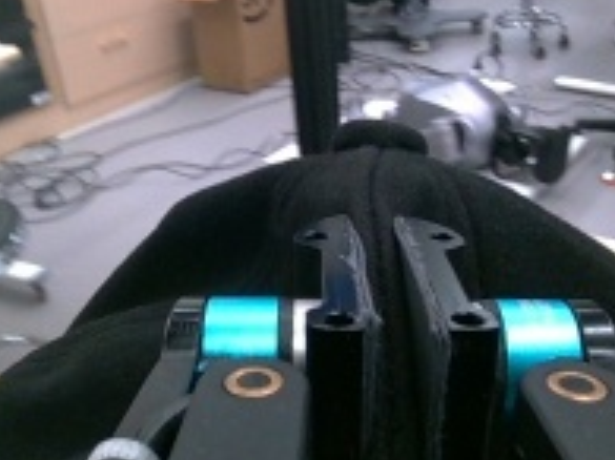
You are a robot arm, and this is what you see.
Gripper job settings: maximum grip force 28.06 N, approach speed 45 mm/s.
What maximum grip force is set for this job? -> 28.06 N
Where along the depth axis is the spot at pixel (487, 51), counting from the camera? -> Around 332 centimetres.
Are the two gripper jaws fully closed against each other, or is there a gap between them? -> There is a gap between them
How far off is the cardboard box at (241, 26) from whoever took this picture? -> Around 298 centimetres.
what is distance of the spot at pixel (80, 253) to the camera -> Around 197 centimetres.
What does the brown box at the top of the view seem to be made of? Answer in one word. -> Cardboard
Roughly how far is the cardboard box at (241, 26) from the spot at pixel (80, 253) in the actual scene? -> Around 144 centimetres.
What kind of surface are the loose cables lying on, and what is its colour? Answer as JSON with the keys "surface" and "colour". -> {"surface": "floor", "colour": "grey"}
